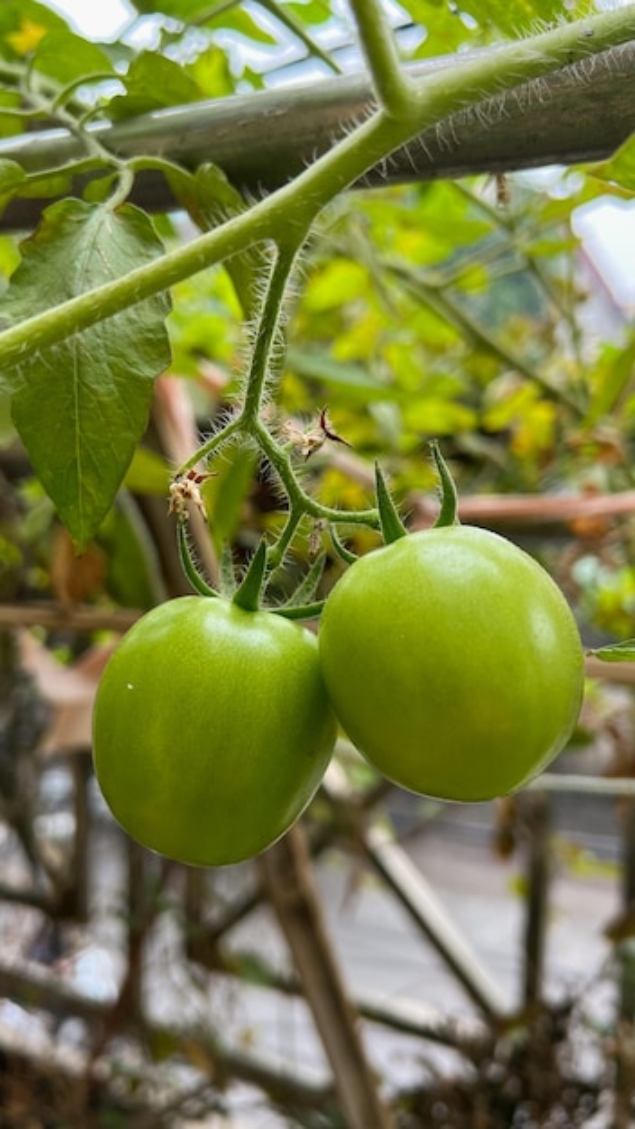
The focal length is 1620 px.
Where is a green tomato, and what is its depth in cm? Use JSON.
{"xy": [453, 662], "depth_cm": 28.8}
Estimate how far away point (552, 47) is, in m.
0.305
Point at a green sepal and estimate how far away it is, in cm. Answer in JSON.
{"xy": [444, 489], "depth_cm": 30.8}
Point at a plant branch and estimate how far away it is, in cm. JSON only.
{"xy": [267, 330], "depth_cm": 30.9}
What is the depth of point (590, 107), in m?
0.313
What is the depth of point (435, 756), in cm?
29.0
